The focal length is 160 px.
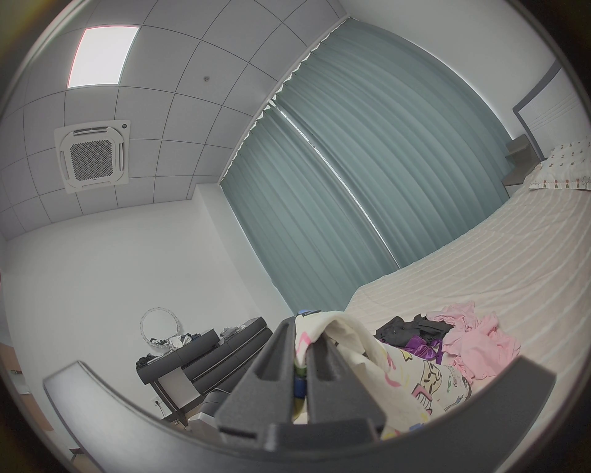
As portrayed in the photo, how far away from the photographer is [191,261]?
82.79 inches

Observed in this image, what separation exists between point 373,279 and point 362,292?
1.386ft

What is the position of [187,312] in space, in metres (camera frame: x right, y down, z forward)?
(-1.397, 0.983, 1.709)

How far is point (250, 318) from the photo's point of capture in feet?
7.207

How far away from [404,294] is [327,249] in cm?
107.9

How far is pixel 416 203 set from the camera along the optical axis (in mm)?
1170

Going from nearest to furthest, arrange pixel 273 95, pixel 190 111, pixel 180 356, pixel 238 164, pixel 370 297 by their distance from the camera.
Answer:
pixel 370 297
pixel 180 356
pixel 190 111
pixel 273 95
pixel 238 164

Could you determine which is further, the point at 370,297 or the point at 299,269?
the point at 299,269

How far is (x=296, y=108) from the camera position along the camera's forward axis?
1.586 metres

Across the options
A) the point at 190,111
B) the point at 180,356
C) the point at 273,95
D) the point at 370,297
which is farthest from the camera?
the point at 273,95

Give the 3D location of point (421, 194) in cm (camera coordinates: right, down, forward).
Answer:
(109.7, -36.3, 112.8)

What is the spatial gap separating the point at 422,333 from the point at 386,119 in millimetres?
1627

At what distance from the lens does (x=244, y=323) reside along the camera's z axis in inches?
80.58

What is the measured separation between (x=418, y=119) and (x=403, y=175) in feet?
1.807

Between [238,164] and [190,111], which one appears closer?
[190,111]

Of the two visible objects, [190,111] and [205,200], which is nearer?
[190,111]

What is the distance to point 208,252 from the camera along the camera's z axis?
7.772 ft

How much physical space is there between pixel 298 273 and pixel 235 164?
198.9 centimetres

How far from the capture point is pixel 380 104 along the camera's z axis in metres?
1.104

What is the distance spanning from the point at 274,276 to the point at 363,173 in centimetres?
181.0

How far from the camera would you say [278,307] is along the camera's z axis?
2.245 metres

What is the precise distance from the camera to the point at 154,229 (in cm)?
193.2

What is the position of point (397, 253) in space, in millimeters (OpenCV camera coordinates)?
(970, 162, 1351)
